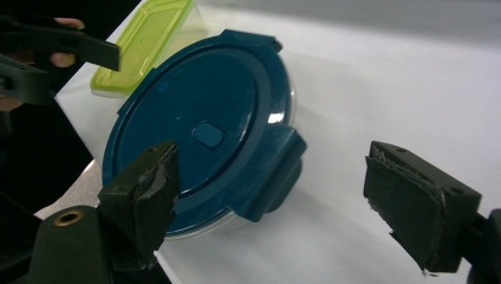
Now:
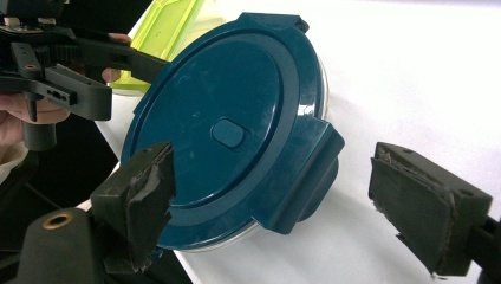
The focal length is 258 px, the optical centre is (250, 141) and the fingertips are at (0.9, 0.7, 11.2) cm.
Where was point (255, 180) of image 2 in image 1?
[231, 175]
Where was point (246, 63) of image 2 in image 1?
[227, 74]
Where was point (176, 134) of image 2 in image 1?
[160, 134]
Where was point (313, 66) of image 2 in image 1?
[284, 81]
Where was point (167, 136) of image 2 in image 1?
[152, 136]
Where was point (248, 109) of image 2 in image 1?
[227, 114]
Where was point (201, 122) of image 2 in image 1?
[184, 124]
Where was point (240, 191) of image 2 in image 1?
[217, 184]
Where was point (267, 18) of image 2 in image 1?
[247, 36]
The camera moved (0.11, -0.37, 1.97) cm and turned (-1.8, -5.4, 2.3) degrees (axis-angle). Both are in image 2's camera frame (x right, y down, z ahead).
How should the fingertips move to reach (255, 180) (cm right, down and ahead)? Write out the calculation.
Match in image 1: (231, 175)
Lens distortion: small
With the camera's turn undone = (231, 175) rotated by (1.8, 5.4, -2.3) degrees = (257, 167)
Parallax in y = 167 - 180 = -13 px
Pixels from centre = 167 - 141 = 26 px
Depth = (focal length × move down - pixels from centre × move ahead) / parallax = (258 × (-0.37) - 26 × 1.97) / (-13) = (-95.46 - 51.22) / (-13) = -146.68 / (-13) = 11.3 cm
Right of the camera = (x - centre x) × depth / focal length = (255 - 250) × 11.3 / 258 = 0.2 cm
Down from the camera = (y - centre y) × depth / focal length = (180 - 141) × 11.3 / 258 = 1.7 cm
Offset = (right, down, depth) - fingertips = (0.2, 1.7, 11.3) - (0.9, 0.7, 11.2) = (-0.7, 1.0, 0.1) cm
If I closed now, would that point be between the fingertips? maybe
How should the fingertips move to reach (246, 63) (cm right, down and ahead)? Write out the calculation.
Match in image 1: (227, 74)
Lens distortion: small
With the camera's turn undone = (227, 74) rotated by (1.8, 5.4, -2.3) degrees = (248, 66)
Parallax in y = 66 - 63 = 3 px, too small to triangulate
Estimated depth ≈ 14.8 cm
Right of the camera = (x - centre x) × depth / focal length = (246 - 250) × 14.8 / 258 = -0.2 cm
Down from the camera = (y - centre y) × depth / focal length = (63 - 141) × 14.8 / 258 = -4.5 cm
Offset = (right, down, depth) - fingertips = (-0.2, -4.5, 14.8) - (0.9, 0.7, 11.2) = (-1.1, -5.2, 3.6) cm
If I closed now, would that point be between the fingertips? no
